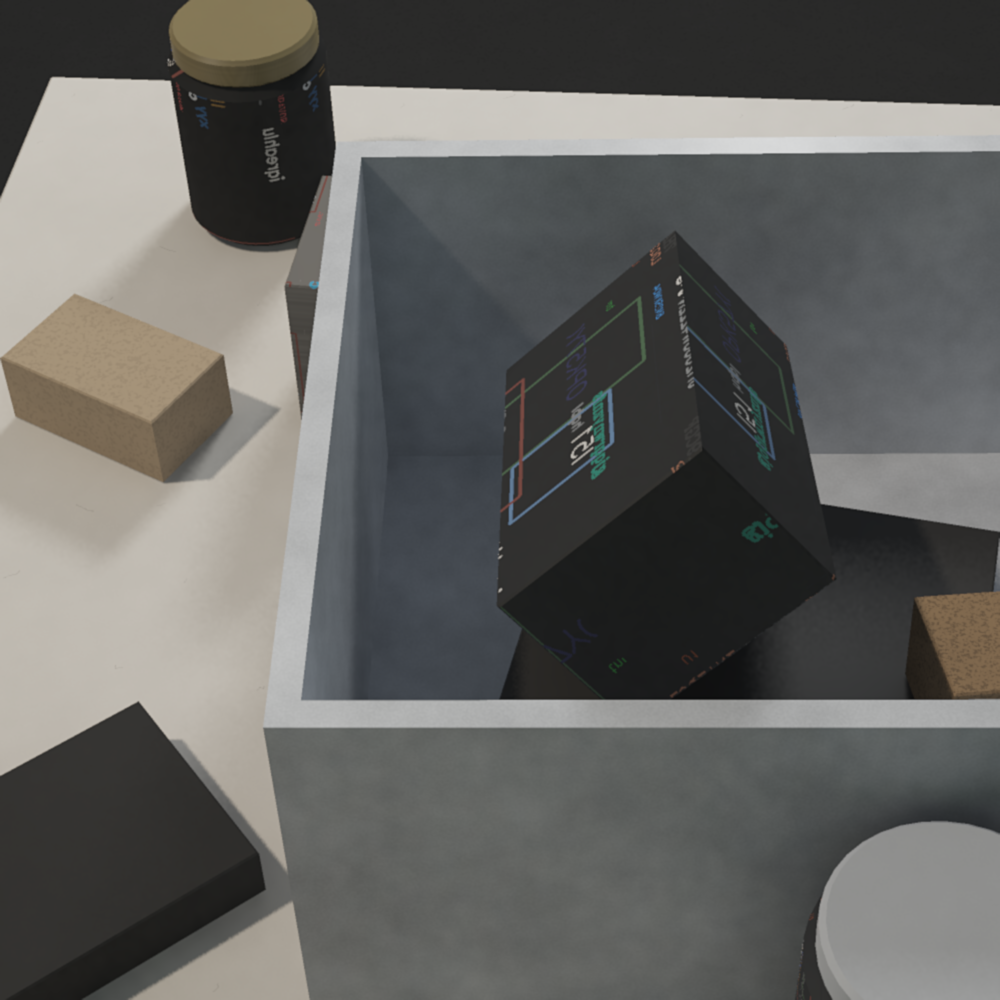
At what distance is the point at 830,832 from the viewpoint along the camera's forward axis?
26.34 inches

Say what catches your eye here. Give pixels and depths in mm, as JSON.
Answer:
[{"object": "jar", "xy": [252, 115], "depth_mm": 1009}]

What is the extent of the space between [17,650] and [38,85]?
5.771 feet

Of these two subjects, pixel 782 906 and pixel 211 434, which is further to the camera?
pixel 211 434

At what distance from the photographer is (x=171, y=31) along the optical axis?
1.01m

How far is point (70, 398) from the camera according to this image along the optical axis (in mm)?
950

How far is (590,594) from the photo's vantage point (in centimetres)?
67.1

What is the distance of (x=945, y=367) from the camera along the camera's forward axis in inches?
35.94

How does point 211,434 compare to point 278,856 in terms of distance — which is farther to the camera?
point 211,434

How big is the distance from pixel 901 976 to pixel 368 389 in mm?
360

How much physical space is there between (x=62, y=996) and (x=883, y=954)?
1.016 feet

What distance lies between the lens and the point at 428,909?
2.313ft

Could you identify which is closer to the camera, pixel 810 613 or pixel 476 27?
pixel 810 613

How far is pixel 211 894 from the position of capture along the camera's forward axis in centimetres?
77.7

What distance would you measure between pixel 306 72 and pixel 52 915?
44.3 centimetres

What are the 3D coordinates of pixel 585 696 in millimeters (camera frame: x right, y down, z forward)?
(31, 71, 762)

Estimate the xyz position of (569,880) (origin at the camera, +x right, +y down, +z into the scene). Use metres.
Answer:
(0.023, 0.125, 0.691)

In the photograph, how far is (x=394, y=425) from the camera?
3.098 feet
